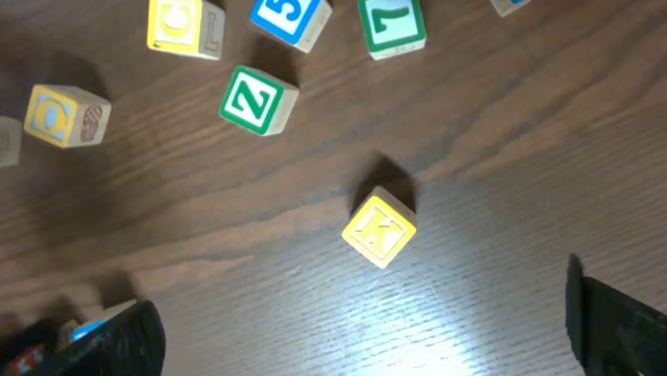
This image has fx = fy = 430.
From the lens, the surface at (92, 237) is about 0.30 m away.
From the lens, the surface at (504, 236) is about 0.25 m away.
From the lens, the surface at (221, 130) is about 0.27 m away.
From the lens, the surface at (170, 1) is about 0.23 m away.
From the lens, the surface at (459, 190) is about 0.25 m away.
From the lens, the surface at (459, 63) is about 0.24 m away.
